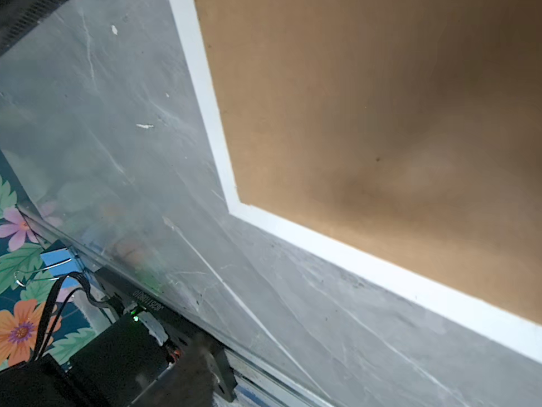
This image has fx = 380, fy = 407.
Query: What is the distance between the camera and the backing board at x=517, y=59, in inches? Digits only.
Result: 2.5
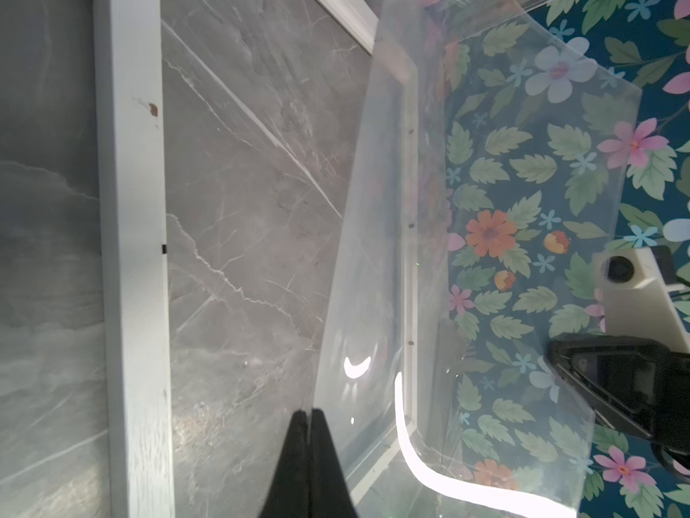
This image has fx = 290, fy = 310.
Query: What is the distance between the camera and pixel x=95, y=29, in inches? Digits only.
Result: 4.9
